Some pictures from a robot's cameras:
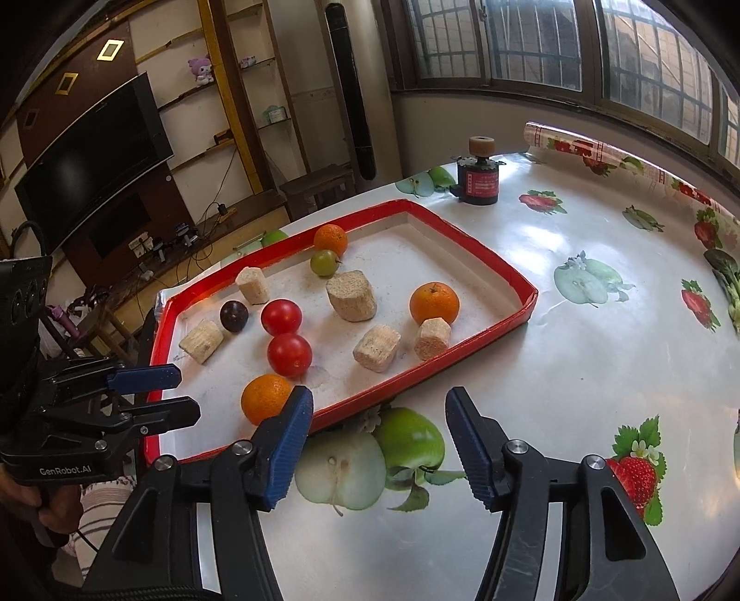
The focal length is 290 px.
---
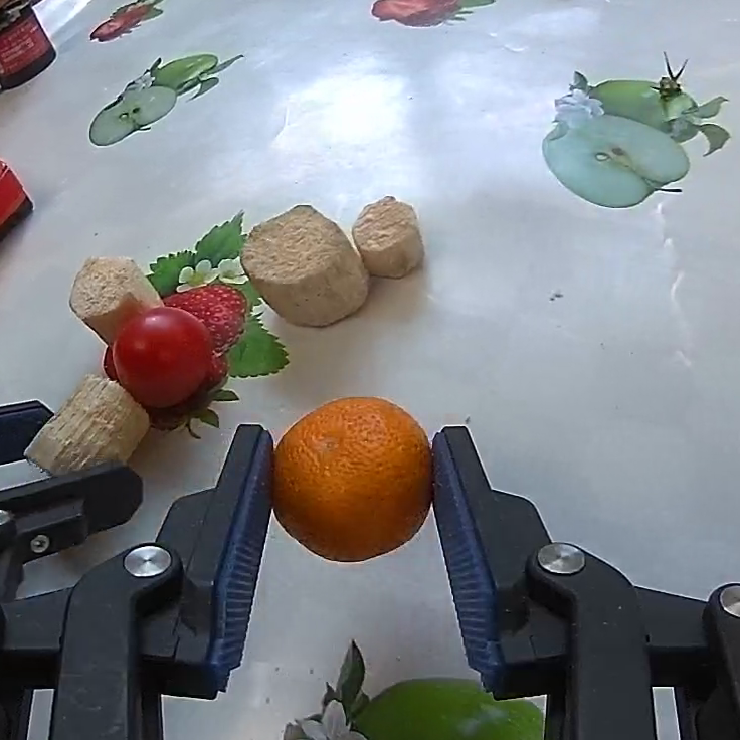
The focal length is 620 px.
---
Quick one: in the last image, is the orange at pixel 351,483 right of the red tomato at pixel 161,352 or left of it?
right
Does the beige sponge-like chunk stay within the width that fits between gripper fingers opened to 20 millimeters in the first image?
nope
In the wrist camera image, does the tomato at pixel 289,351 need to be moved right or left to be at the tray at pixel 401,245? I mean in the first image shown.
right
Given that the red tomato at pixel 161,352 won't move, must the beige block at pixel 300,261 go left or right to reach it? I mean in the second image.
left
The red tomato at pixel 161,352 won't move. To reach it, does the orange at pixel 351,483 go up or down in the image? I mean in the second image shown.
up
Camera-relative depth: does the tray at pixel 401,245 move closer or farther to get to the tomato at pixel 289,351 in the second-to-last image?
closer
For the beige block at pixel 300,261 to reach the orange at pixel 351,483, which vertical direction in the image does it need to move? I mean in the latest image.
down
